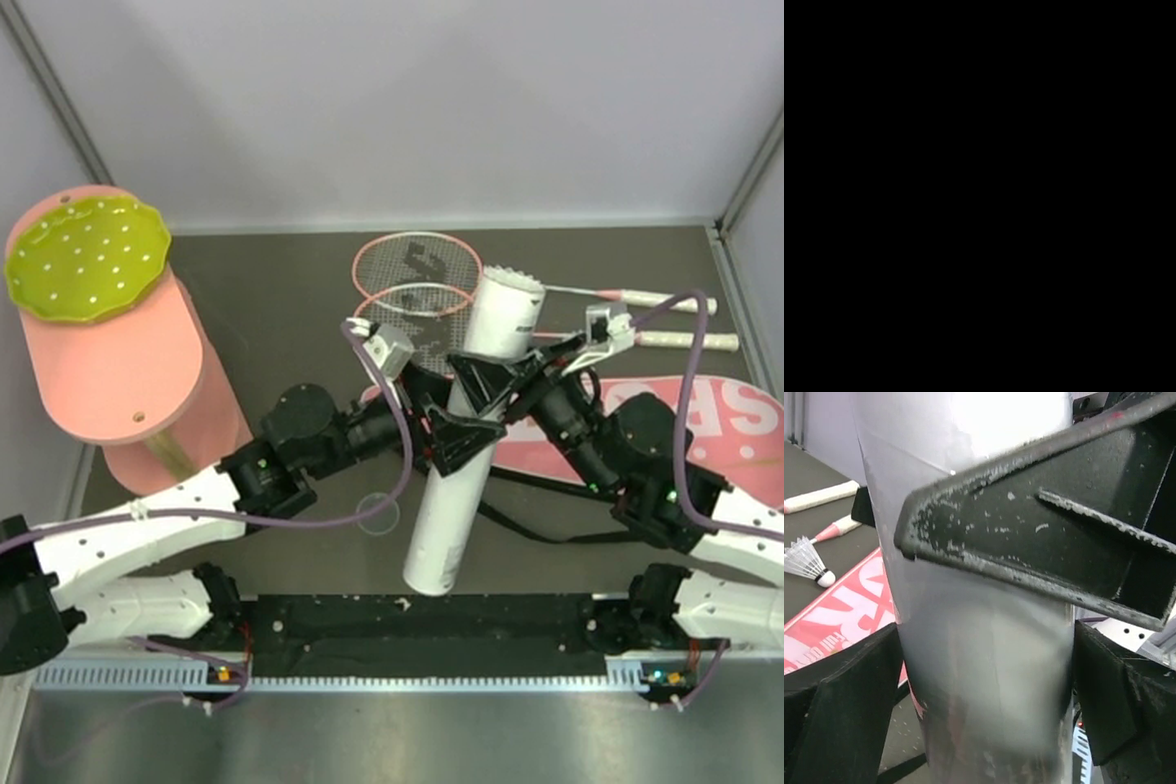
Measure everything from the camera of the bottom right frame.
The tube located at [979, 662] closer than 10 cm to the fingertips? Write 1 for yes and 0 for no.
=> 1
